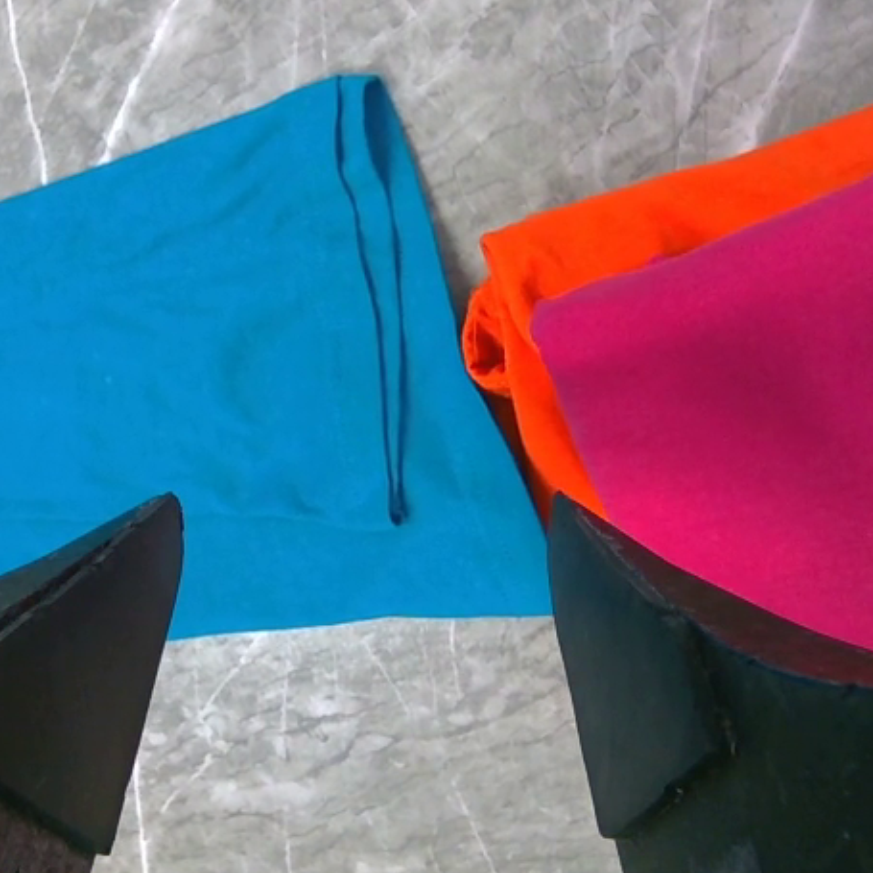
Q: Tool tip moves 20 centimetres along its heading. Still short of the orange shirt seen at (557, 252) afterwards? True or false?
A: false
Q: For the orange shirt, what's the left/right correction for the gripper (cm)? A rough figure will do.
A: right: 5 centimetres
